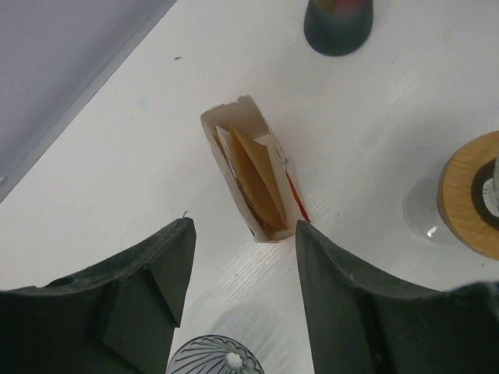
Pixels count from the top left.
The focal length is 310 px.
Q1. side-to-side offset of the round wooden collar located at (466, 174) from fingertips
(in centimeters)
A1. Right 17cm

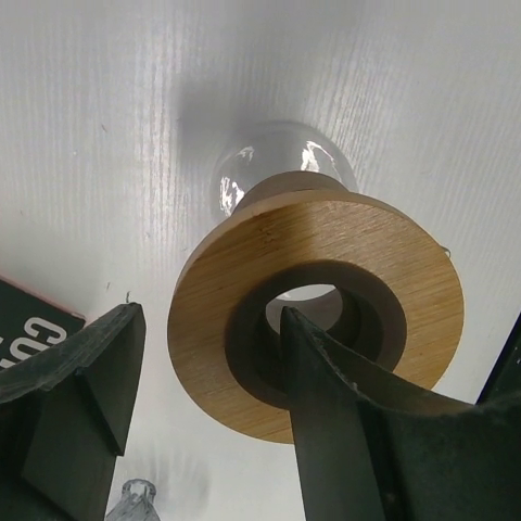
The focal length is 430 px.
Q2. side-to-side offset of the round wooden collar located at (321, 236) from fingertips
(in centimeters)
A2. Right 3cm

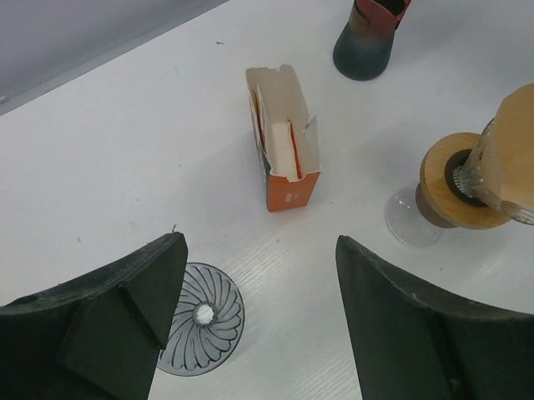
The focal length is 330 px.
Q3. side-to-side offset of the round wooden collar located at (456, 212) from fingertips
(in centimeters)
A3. Right 18cm

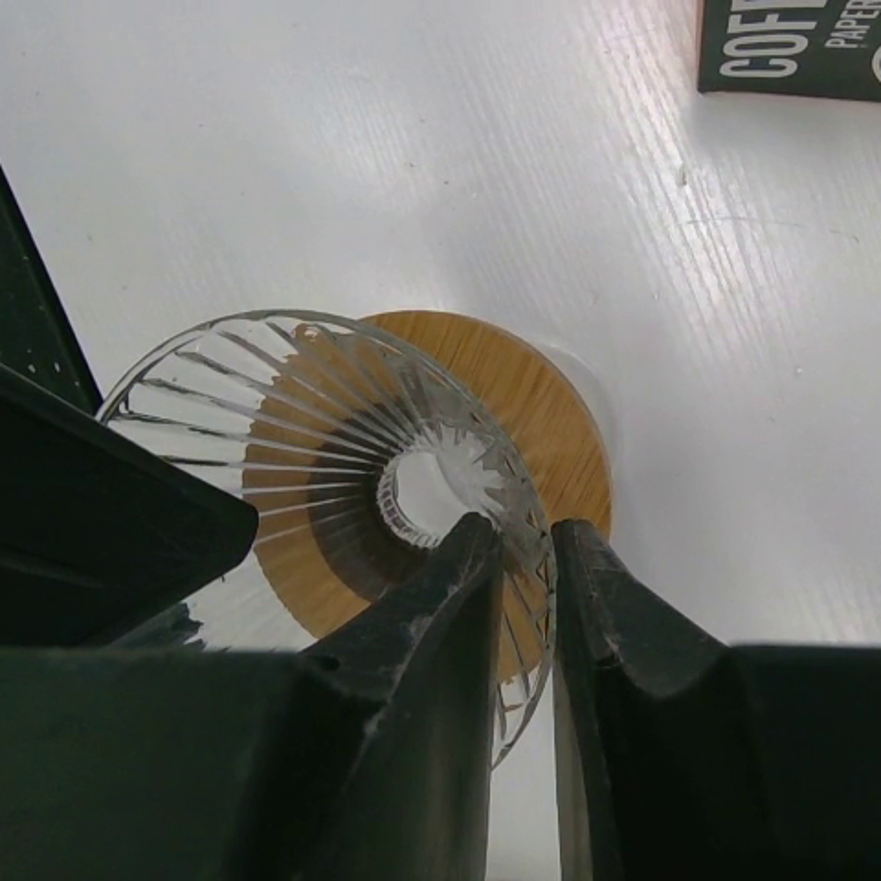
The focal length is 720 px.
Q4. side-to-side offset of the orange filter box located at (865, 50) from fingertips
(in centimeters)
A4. Right 11cm

